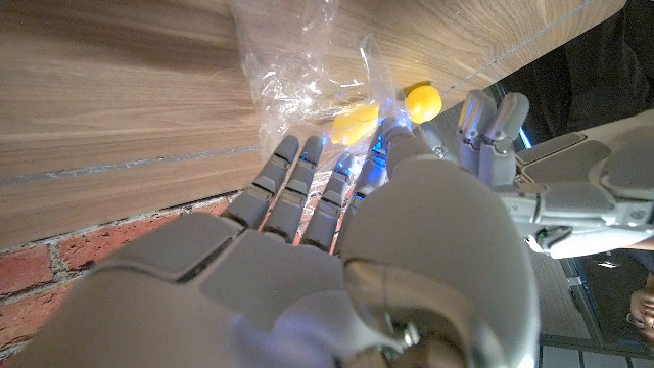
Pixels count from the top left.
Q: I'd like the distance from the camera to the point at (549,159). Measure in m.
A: About 0.18 meters.
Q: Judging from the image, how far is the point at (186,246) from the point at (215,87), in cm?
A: Close to 18 centimeters.
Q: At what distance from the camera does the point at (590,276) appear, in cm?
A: The point at (590,276) sits about 148 centimeters away.
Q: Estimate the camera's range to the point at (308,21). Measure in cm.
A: Roughly 17 centimeters.
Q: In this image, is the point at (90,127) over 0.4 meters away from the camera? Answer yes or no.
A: No.
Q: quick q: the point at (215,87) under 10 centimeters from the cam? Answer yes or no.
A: No.
